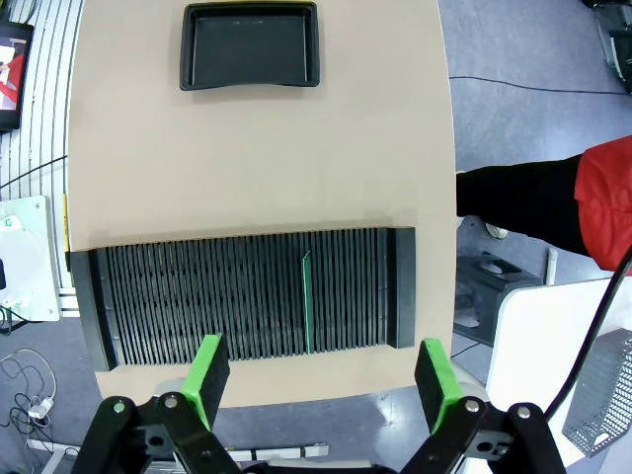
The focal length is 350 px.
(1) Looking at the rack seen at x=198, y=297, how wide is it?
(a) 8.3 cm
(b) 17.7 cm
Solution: (b) 17.7 cm
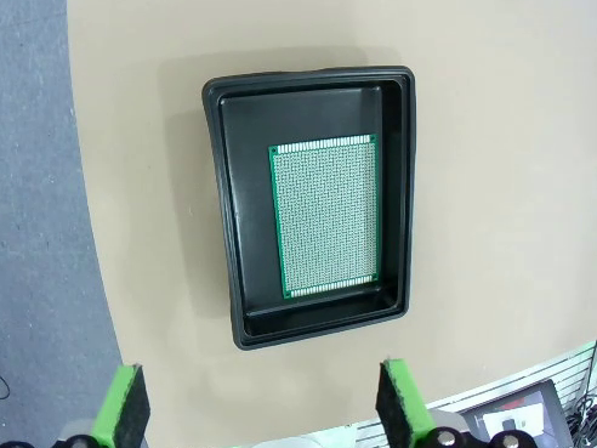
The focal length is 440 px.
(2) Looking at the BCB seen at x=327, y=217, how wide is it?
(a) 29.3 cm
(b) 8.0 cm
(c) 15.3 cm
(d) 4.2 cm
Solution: (b) 8.0 cm
